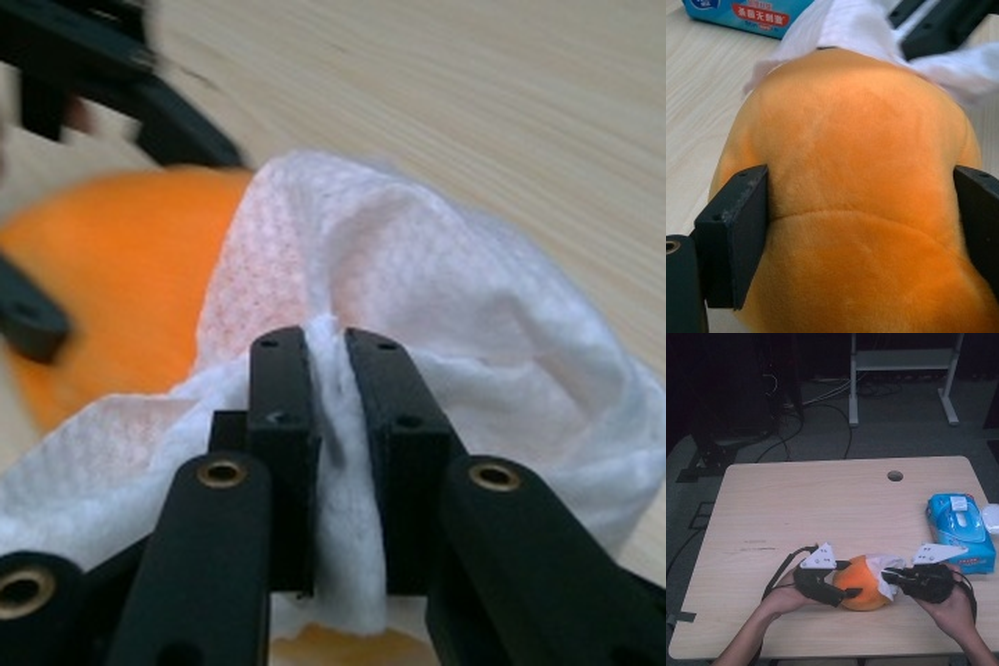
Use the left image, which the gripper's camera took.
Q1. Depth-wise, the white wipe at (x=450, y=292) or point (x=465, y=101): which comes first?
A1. the white wipe at (x=450, y=292)

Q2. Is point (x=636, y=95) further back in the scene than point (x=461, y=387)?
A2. yes

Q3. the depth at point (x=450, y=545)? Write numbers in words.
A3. seven centimetres

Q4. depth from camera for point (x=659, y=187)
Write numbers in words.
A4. twenty-eight centimetres

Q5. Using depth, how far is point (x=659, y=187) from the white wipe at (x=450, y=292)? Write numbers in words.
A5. twenty centimetres

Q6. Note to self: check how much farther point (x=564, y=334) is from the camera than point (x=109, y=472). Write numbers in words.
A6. two centimetres

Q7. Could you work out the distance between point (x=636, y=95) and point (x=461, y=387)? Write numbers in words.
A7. twenty-eight centimetres

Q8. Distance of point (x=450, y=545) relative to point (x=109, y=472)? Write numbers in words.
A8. six centimetres

